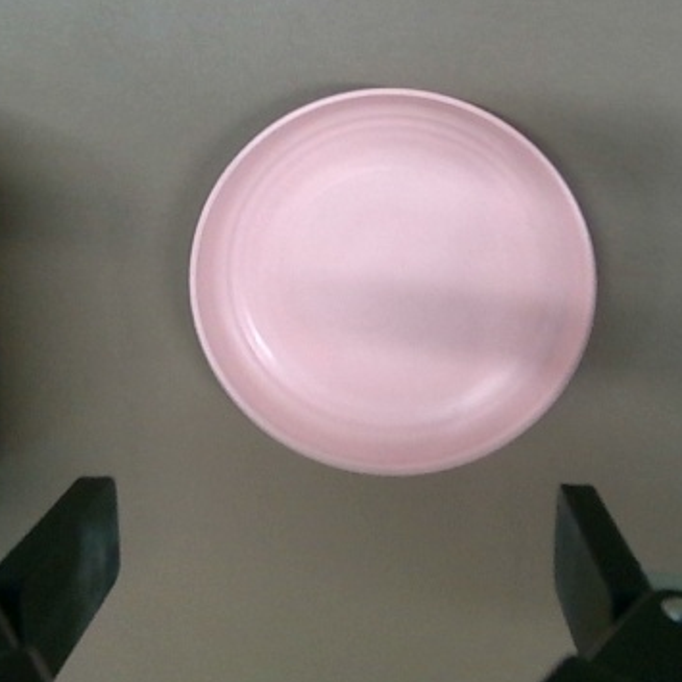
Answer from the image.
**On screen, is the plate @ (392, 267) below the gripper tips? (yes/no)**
No

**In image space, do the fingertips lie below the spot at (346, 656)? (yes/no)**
No

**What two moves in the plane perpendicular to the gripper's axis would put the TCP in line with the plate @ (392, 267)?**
Right by 1.4 cm / up by 2.9 cm

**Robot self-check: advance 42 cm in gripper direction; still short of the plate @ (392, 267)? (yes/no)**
No

